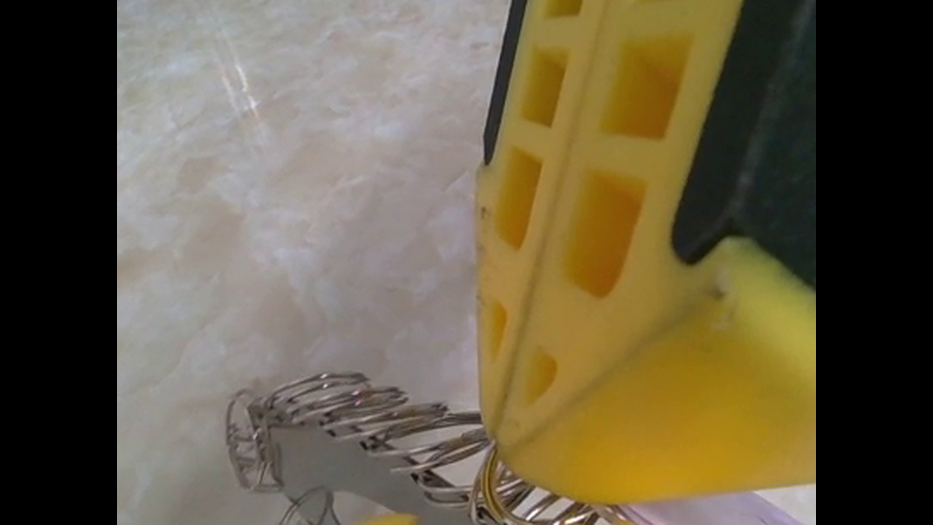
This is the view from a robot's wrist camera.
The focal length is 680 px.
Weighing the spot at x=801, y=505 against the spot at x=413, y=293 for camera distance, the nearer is the spot at x=801, y=505.
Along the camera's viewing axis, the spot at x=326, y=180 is 40.6 cm out.
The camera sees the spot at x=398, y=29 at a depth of 52.0 cm.
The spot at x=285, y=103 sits 46.9 cm from the camera.
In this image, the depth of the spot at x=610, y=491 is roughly 7.0 cm.
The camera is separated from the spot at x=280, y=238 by 37.5 cm.
